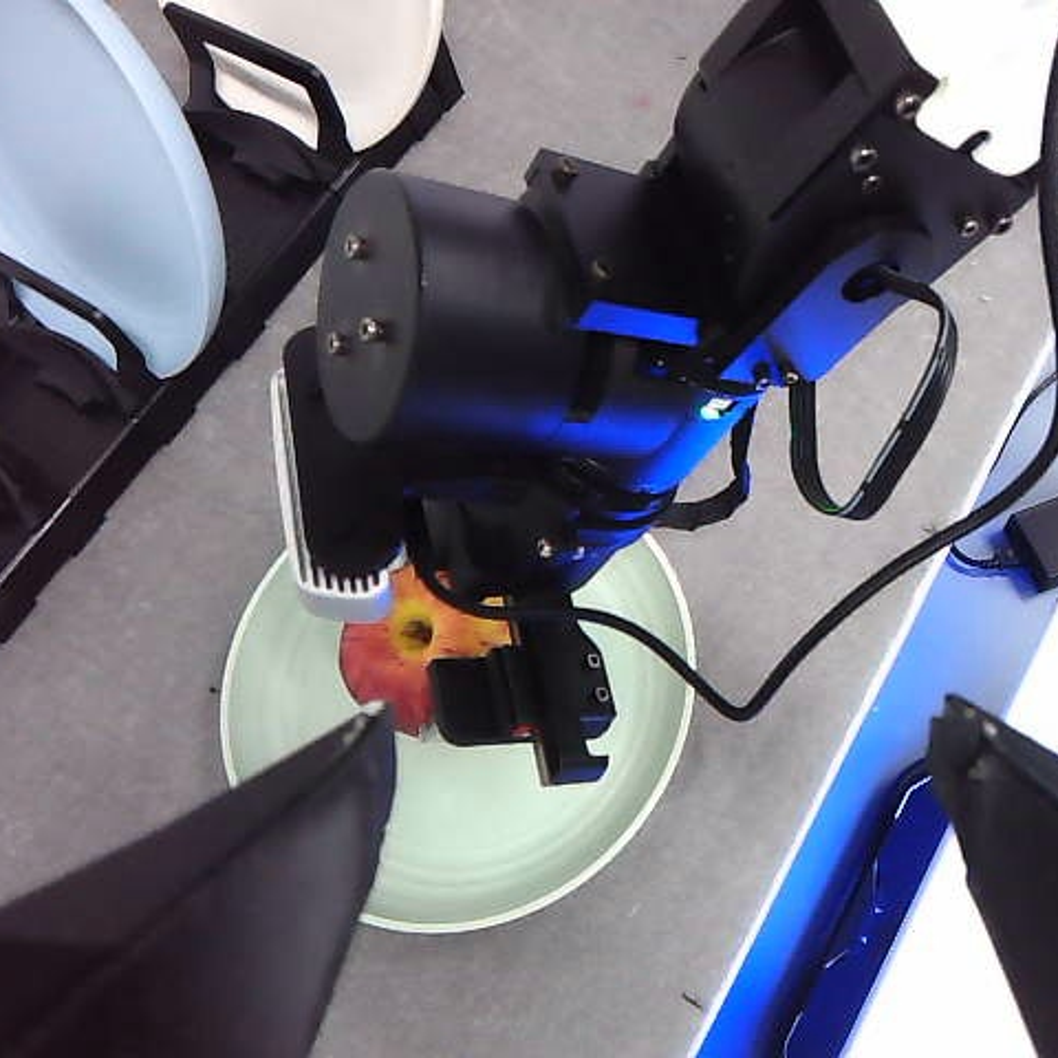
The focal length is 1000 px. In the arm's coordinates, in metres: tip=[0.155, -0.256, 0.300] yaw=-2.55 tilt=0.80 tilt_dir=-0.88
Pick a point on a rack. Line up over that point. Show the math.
Rack: at (34, 508)
Where the gripper would land: (748, 909)
Gap right in the image: about -0.322 m
Gap up in the image: about 0.178 m
Image right, in the arm's axes = (cos(yaw), sin(yaw)) = (cos(-2.55), sin(-2.55)) = (-0.830, -0.558)
Image up, in the arm's axes = (-sin(yaw), cos(yaw)) = (0.558, -0.830)
Move = gap right * image right + gap up * image up = -0.322 * (-0.830, -0.558) + 0.178 * (0.558, -0.830) = (0.367, 0.032) m
Target = tip + move = (0.155, -0.256) + (0.367, 0.032) = (0.522, -0.224) m
Length of the move = sqrt(0.367^2 + 0.032^2) = 0.368 m
Lined up already (within 0.02 m)? 0.368 >= 0.02, so no
